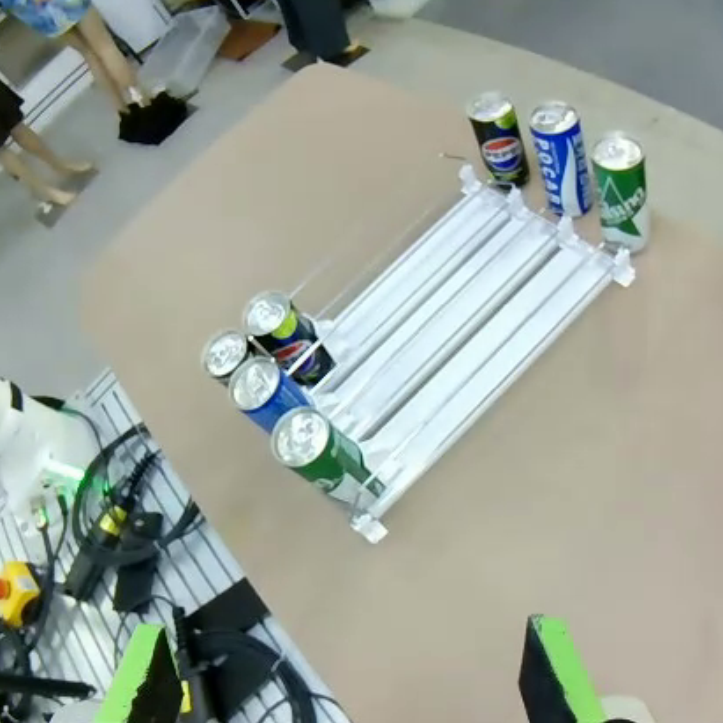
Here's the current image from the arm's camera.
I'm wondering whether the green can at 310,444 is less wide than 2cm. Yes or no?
No
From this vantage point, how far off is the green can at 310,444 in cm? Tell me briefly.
Roughly 50.5cm from the viewpoint.
